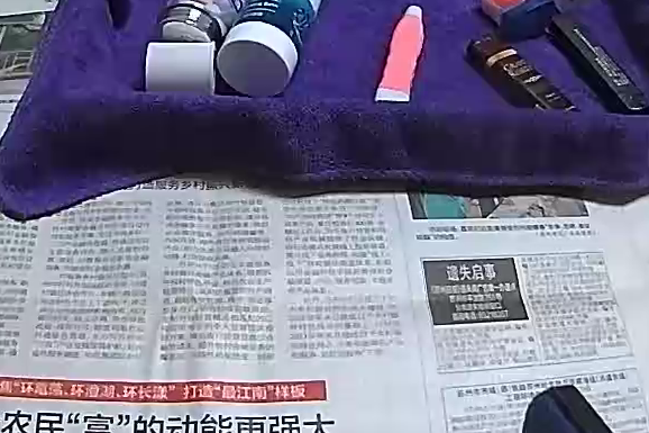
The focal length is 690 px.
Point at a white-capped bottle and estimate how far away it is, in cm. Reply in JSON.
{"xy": [274, 26], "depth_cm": 30.6}
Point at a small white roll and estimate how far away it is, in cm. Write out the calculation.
Pixel: (179, 68)
Edge pixels: (145, 67), (213, 67)
Span in pixels = 213 - 145 = 68 px
Real span ≈ 3.0 cm
Depth = focal length × real span / span in pixels = 690 × 3.0 / 68 = 30.4 cm
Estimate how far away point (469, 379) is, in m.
0.24
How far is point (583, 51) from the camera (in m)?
0.34
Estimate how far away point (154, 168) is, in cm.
29.5
